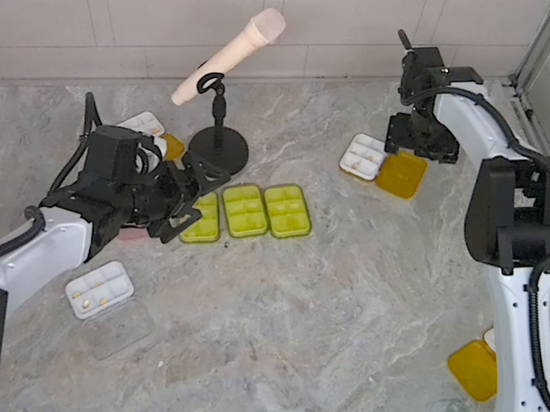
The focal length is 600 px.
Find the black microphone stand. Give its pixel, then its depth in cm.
(228, 149), 111.3 cm
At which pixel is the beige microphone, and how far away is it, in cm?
(264, 26), 86.5 cm
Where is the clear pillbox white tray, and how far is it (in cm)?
(89, 292), 91.3 cm
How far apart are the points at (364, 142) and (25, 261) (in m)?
0.74
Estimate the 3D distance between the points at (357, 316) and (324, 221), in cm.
17.0
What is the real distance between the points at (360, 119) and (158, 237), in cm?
53.2
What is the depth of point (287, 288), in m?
0.94
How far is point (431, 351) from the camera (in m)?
0.87
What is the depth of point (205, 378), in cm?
84.6
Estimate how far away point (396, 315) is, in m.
0.91
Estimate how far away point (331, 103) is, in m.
1.20
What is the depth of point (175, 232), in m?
0.86
